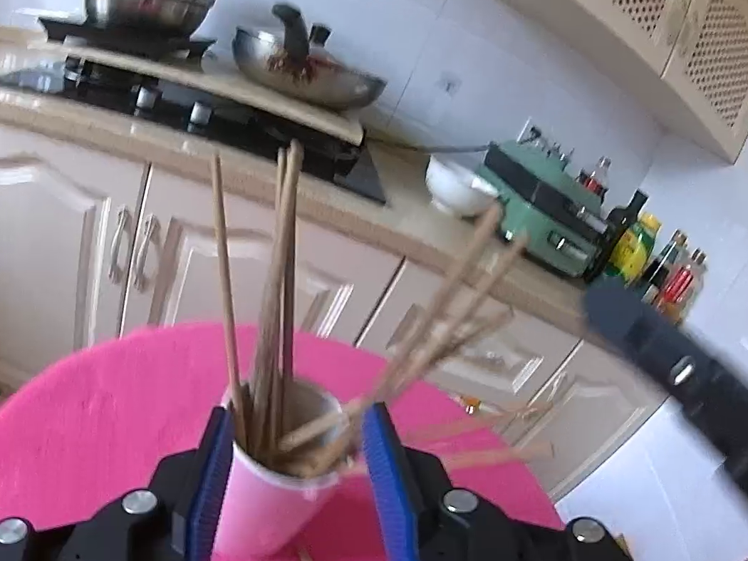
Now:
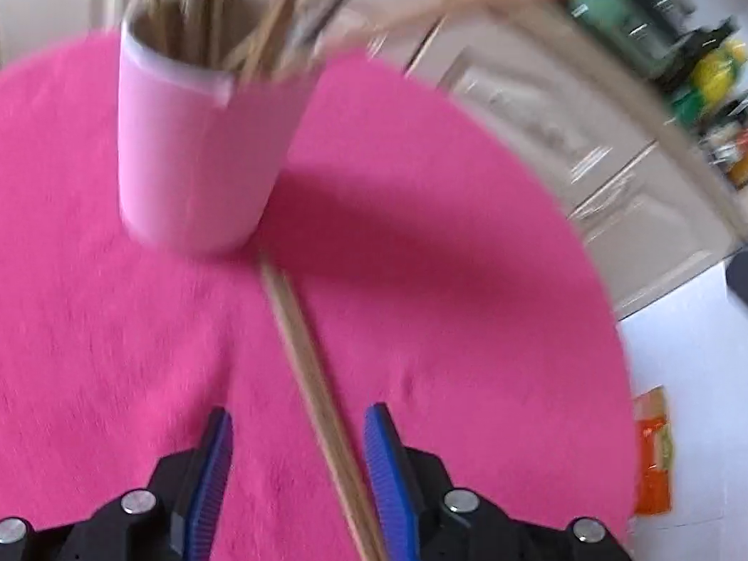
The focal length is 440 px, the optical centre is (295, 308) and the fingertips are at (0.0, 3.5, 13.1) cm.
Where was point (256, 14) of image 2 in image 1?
[303, 416]
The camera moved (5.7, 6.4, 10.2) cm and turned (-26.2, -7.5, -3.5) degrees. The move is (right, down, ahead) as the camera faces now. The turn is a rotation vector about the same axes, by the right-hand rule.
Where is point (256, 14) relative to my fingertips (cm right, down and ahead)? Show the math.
In image 1: (303, 416)
Lens distortion: too large to triangulate
Estimated depth: about 16.5 cm
Right of the camera: about -1.8 cm
Down from the camera: about -13.2 cm
Offset = (right, down, depth) - fingertips = (-1.8, -13.2, 16.5) - (0.0, 3.5, 13.1) = (-1.8, -16.7, 3.4) cm
Between the fingers? no
